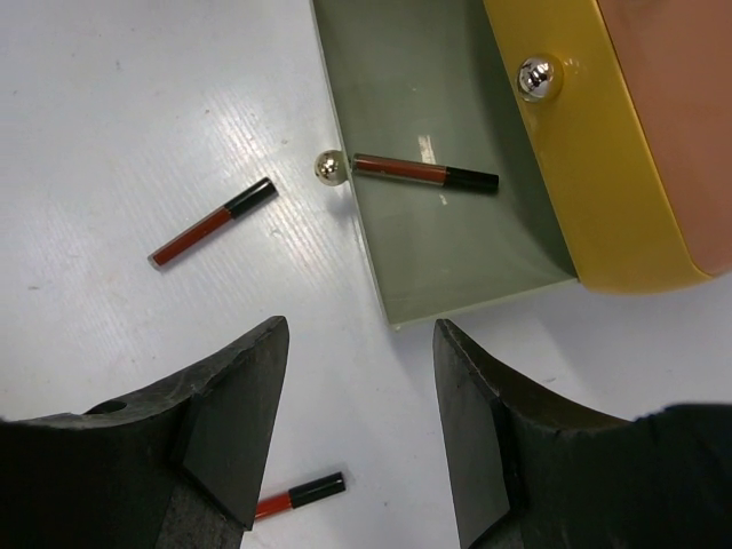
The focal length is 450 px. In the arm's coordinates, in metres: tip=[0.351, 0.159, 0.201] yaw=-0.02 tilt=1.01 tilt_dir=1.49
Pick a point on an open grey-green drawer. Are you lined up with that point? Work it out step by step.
Open grey-green drawer: pixel (458, 263)
Going straight down, the gripper lands at: (346, 332)
Offset right in the picture: about 0.079 m
Offset up in the picture: about 0.048 m
Picture right, in the arm's axes = (cos(yaw), sin(yaw)) = (cos(-0.02), sin(-0.02)) = (1.000, -0.020)
Picture up, in the arm's axes = (-sin(yaw), cos(yaw)) = (0.020, 1.000)
Move = offset right * picture right + offset up * picture up = 0.079 * (1.000, -0.020) + 0.048 * (0.020, 1.000) = (0.080, 0.046) m
Target = tip + move = (0.351, 0.159) + (0.080, 0.046) = (0.431, 0.205) m
Distance to move = sqrt(0.080^2 + 0.046^2) = 0.092 m
Lined up (within 0.02 m)? 0.092 >= 0.02, so no
